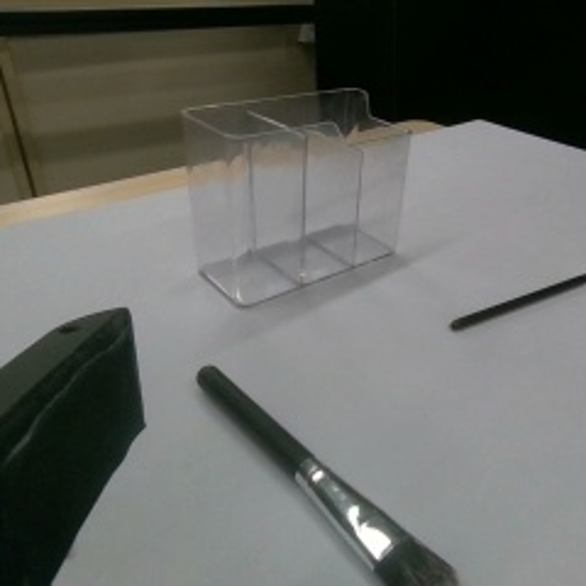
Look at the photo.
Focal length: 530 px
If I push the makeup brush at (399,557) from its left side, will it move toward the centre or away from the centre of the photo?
Away from the centre
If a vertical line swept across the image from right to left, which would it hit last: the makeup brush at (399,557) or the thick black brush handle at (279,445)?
The thick black brush handle
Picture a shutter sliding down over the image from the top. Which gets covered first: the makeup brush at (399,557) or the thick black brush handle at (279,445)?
The thick black brush handle
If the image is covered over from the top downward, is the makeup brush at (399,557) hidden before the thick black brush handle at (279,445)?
No
